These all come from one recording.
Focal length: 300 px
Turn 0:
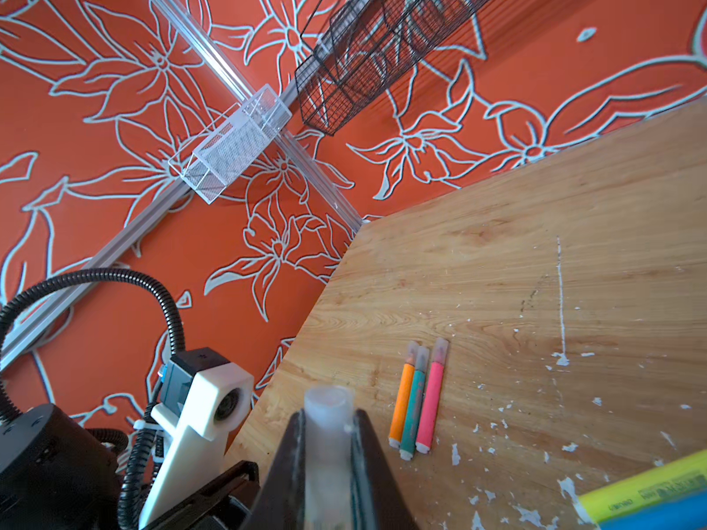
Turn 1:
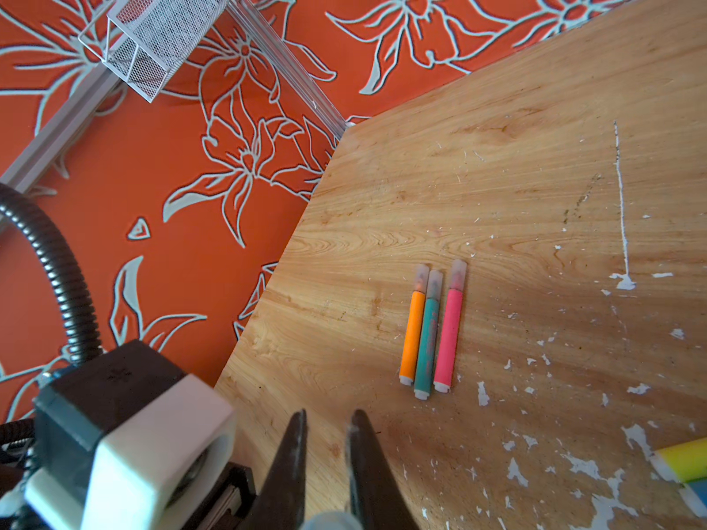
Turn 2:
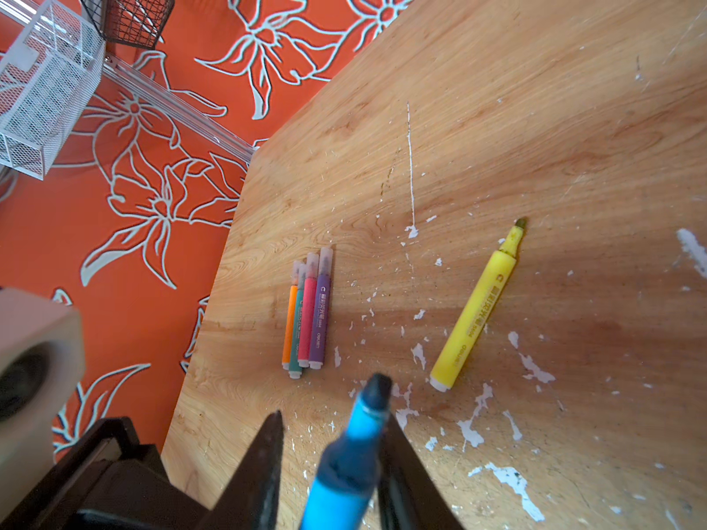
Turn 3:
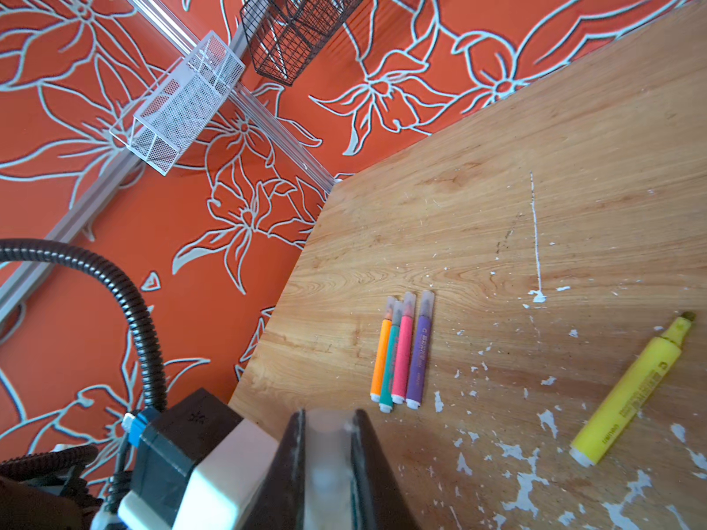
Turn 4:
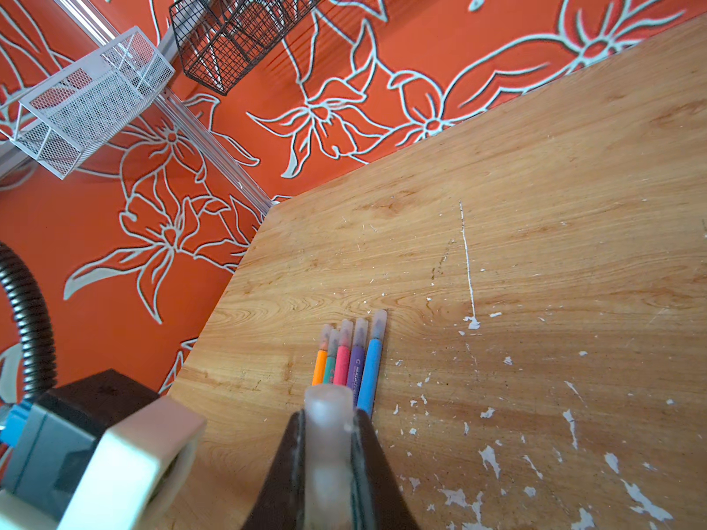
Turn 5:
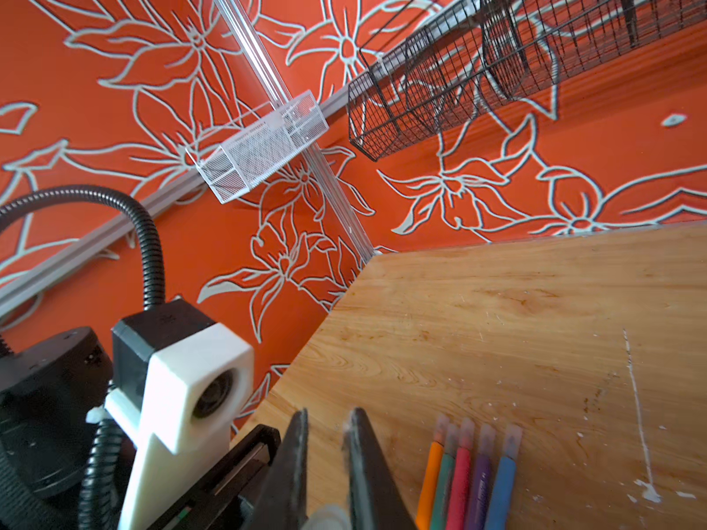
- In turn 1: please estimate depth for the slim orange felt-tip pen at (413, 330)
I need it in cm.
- 34.0 cm, roughly.
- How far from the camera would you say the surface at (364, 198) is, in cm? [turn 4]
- Depth: 56.3 cm.
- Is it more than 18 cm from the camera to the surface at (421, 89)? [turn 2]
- Yes.
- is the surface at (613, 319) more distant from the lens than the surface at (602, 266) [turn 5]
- No.
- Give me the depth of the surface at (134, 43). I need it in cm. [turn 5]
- About 52.4 cm from the camera.
